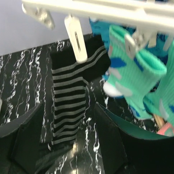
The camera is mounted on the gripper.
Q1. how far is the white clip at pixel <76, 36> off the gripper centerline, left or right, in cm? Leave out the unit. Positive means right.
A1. +0.9

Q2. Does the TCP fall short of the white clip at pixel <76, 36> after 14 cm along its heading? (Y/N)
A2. N

